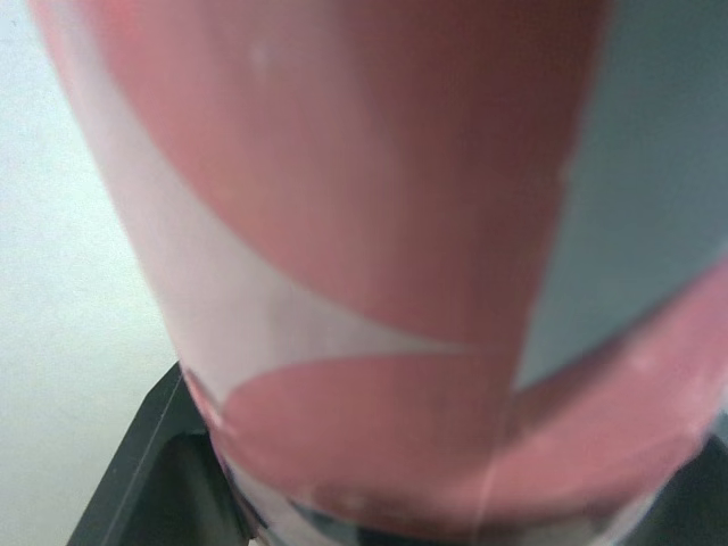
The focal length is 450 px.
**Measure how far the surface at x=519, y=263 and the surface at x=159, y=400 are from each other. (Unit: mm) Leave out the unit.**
55

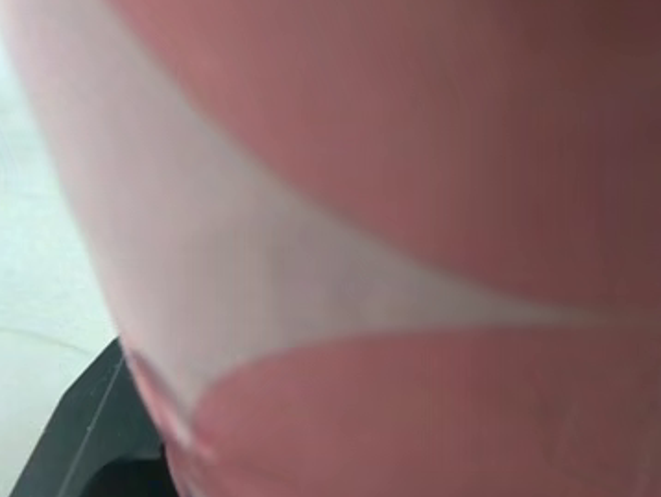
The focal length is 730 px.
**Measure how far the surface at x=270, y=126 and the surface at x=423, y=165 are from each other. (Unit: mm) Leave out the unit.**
15

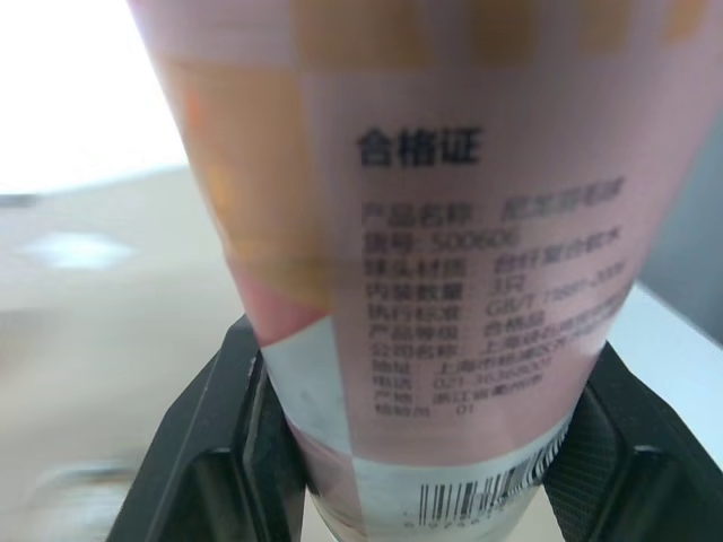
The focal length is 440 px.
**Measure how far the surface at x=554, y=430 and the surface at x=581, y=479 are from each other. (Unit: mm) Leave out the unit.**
10

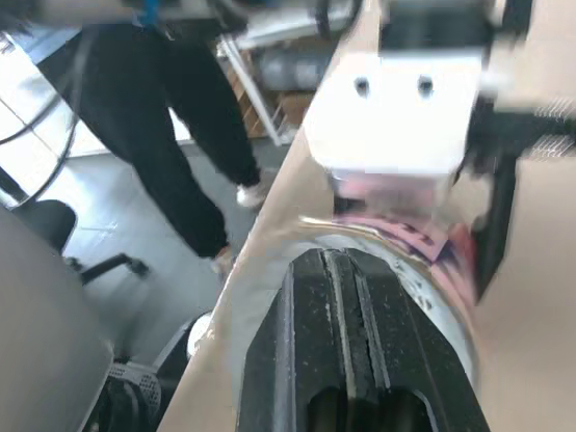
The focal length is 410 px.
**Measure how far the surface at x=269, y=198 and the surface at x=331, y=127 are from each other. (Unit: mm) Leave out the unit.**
195

